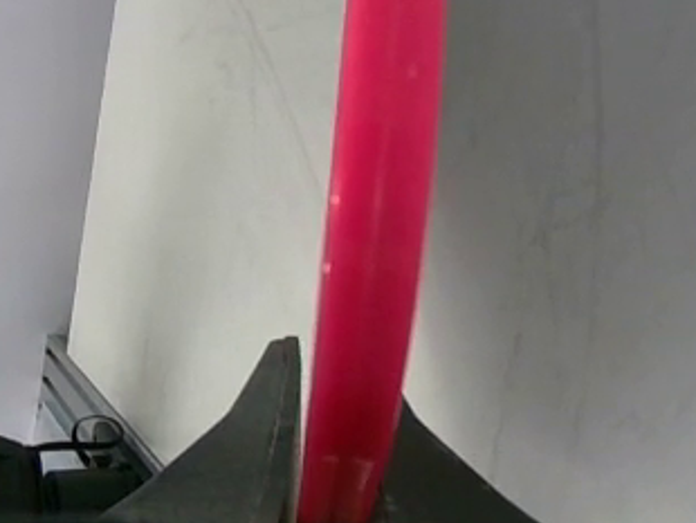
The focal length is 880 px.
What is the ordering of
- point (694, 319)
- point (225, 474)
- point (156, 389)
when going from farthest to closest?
point (156, 389) → point (694, 319) → point (225, 474)

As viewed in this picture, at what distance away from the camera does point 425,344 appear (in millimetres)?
388

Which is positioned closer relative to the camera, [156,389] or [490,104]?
[490,104]

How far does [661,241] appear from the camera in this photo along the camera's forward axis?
0.29m

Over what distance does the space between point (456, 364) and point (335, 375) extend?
301 millimetres

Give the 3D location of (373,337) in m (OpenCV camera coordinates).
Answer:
(0.002, 0.006, 0.071)

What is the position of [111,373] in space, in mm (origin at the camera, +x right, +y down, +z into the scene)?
(-203, 96, 747)

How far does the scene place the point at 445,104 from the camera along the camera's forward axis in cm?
38.7

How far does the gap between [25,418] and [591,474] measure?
0.73m

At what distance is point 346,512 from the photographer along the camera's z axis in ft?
0.27

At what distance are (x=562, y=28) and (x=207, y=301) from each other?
327 millimetres

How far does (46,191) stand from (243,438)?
82.0cm

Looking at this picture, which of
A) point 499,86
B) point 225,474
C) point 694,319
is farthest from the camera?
point 499,86

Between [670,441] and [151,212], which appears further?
[151,212]

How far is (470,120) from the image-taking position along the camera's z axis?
37.2 cm

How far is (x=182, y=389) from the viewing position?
0.61m

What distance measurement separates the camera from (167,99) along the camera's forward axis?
68.0 centimetres

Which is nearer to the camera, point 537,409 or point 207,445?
point 207,445

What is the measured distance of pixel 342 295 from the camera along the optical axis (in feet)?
0.23

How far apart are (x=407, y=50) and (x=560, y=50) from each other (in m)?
0.28

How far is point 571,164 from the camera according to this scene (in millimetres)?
324

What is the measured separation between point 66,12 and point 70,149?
132mm

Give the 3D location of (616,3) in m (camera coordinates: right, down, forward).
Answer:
(0.095, -0.092, 0.311)
